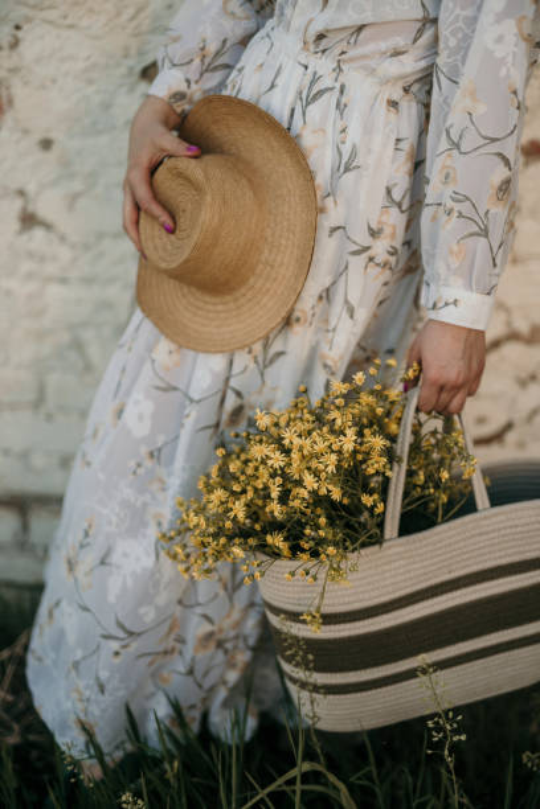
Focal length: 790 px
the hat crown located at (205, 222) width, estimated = 16.2 cm
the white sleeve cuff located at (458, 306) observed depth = 85.3 cm
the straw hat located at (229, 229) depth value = 92.4 cm
